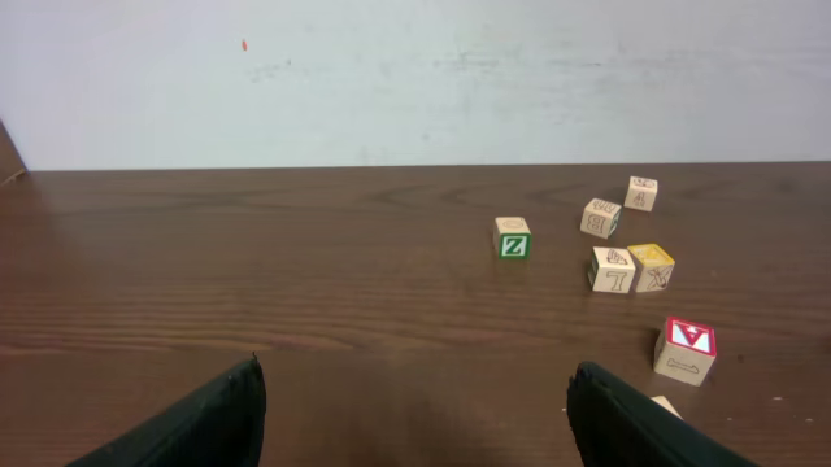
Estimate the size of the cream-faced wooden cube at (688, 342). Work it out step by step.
Real span ≈ 4.2 cm
Endpoints: (676, 379), (695, 323)
Span in the image = √((695 − 676)² + (379 − 323)²) = 59 px
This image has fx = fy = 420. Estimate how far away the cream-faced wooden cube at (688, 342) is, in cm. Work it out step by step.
Distance = focal length × real span ÷ span in the image = 420 × 4.2 ÷ 59 = 29.9 cm
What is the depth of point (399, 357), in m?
0.310
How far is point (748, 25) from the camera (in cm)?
52.0
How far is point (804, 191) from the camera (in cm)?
53.7
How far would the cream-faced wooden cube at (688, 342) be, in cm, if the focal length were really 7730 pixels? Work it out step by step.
Distance = focal length × real span ÷ span in the image = 7730 × 4.2 ÷ 59 = 550.3 cm
